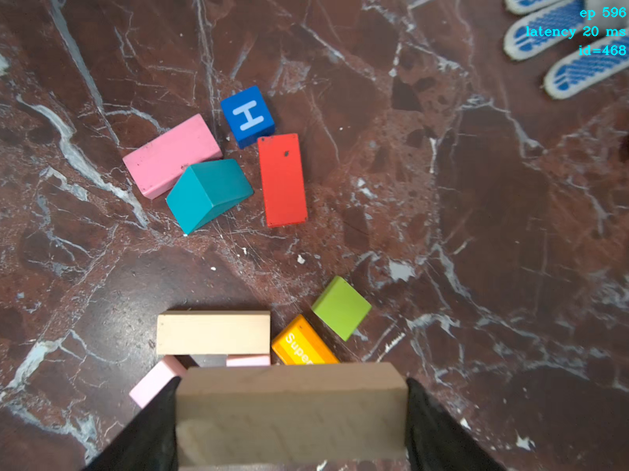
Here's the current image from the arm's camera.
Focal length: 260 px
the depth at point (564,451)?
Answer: 22.7 centimeters.
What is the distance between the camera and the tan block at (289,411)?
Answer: 8.5 centimeters.
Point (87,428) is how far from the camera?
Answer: 16.9 centimeters.
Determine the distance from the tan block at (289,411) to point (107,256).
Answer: 17.3 centimeters.
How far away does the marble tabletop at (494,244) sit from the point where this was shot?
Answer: 22.9 centimeters.
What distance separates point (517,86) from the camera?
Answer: 24.2 centimeters.
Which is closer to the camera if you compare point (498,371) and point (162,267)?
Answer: Point (162,267).
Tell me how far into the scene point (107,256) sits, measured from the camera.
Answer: 17.8 centimeters.
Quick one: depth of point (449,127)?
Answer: 22.9 centimeters.
